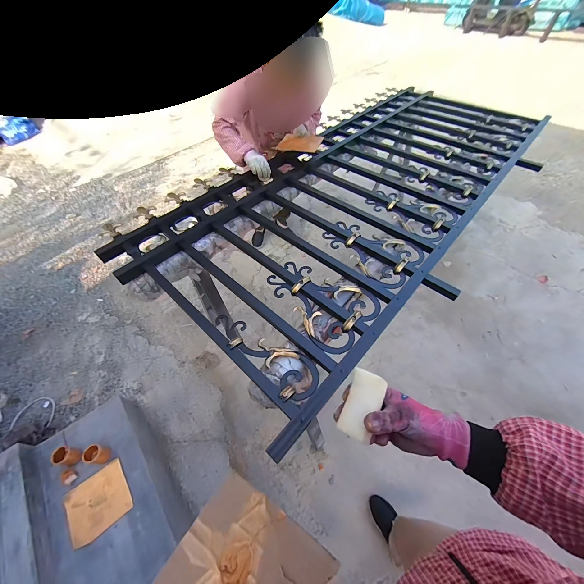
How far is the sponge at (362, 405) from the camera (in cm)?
33.4
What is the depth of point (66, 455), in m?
0.87
